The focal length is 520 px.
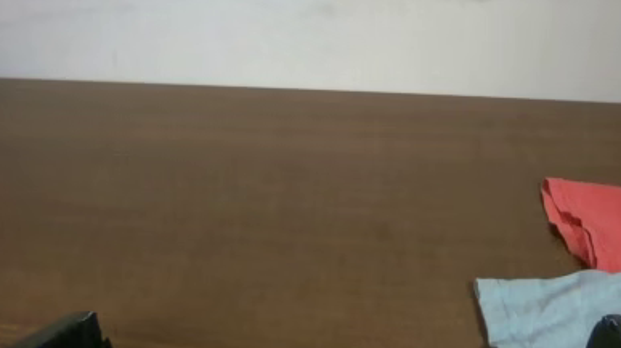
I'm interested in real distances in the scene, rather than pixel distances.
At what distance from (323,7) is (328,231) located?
11.34 inches

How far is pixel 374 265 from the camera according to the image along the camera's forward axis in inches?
14.32

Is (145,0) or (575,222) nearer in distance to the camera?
(575,222)

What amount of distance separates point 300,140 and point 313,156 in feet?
0.116

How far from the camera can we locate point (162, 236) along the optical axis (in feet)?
1.315

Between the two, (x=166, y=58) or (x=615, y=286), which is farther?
(x=166, y=58)

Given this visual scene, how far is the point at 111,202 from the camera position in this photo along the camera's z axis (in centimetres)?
44.1

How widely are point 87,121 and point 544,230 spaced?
0.466m

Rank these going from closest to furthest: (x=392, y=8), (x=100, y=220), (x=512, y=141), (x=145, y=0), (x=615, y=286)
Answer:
(x=615, y=286), (x=100, y=220), (x=512, y=141), (x=392, y=8), (x=145, y=0)

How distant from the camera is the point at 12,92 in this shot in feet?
2.120

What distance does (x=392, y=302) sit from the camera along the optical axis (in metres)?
0.333

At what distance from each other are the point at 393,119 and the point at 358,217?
0.573 feet

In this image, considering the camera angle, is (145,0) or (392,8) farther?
(145,0)

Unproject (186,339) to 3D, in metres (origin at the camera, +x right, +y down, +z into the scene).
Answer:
(-0.072, 0.098, 0.318)

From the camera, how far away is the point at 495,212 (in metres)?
0.407

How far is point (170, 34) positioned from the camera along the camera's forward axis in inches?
24.39

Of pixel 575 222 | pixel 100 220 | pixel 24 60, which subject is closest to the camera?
pixel 575 222

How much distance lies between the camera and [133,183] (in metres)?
0.466

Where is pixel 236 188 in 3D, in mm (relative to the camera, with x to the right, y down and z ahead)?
(-62, 12, 452)

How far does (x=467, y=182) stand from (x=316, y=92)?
23.9 centimetres

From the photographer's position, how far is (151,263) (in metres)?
0.377

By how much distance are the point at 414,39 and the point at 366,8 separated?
0.064 m

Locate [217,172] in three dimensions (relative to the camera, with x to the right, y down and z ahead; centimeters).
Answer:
(-8.3, -0.2, 47.6)
